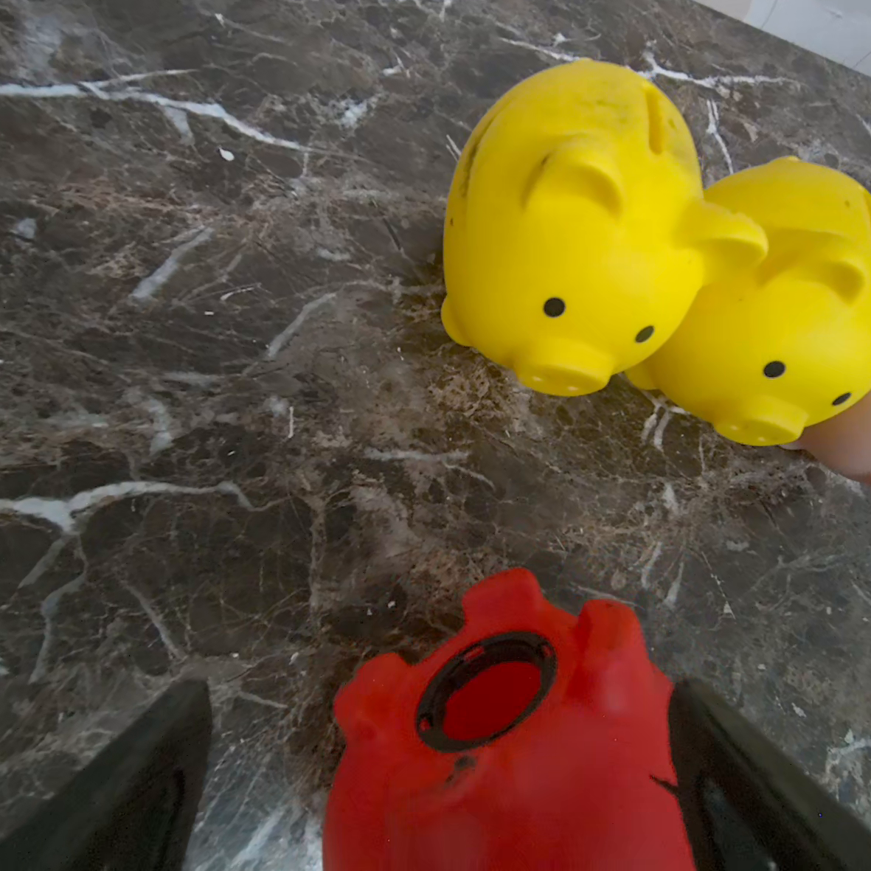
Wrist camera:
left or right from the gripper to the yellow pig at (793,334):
right
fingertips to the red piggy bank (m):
0.033
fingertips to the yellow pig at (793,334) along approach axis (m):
0.121
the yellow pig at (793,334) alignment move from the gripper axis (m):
right: 0.136, then up: 0.032
